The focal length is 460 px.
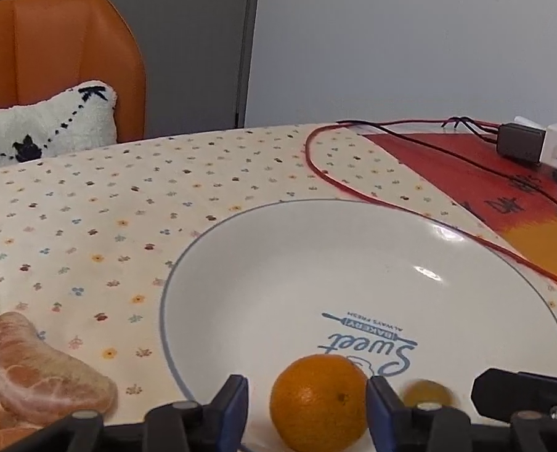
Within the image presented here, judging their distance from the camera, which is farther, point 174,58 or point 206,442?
point 174,58

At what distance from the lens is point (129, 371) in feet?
0.700

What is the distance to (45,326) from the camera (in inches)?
9.18

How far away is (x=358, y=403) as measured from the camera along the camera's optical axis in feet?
0.547

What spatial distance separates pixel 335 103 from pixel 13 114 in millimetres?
999

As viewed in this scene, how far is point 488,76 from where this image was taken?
0.893 metres

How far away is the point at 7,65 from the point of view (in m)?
0.715

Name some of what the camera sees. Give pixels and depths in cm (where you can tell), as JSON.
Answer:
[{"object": "white plate", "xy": [469, 261], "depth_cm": 27.4}, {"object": "red cable", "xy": [500, 249]}, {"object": "orange chair", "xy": [20, 52], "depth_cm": 72.2}]

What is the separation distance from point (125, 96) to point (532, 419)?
81.9 cm

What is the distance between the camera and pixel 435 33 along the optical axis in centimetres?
100.4

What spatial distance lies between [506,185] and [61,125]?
67.6cm

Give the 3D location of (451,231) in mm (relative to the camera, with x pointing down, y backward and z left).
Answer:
(2, -288, -113)

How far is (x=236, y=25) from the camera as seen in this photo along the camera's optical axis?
5.958 ft

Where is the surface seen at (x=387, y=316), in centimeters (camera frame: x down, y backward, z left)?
(5.3, -26.0, -6.4)

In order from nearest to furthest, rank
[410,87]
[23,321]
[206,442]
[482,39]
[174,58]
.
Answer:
[206,442]
[23,321]
[482,39]
[410,87]
[174,58]

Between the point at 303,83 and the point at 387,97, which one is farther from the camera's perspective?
the point at 303,83

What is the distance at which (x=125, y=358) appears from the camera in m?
0.220

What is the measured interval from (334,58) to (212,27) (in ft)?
2.180
